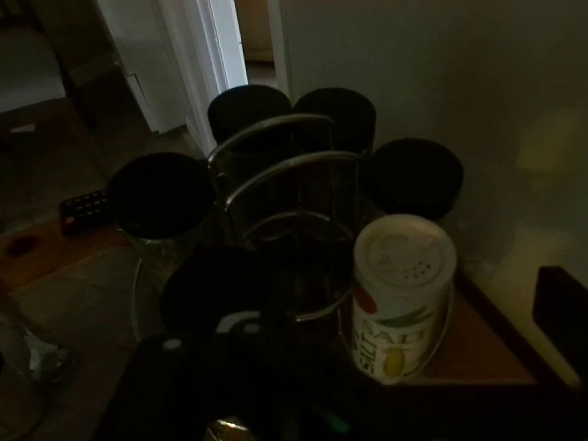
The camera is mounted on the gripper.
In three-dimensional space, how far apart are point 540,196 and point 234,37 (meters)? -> Approximately 1.455 m.
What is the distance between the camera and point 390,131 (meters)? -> Approximately 0.476 m.
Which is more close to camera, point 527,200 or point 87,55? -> Point 527,200.
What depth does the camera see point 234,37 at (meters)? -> Approximately 1.578 m.
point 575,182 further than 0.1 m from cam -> Yes.
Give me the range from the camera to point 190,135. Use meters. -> Approximately 1.835 m.
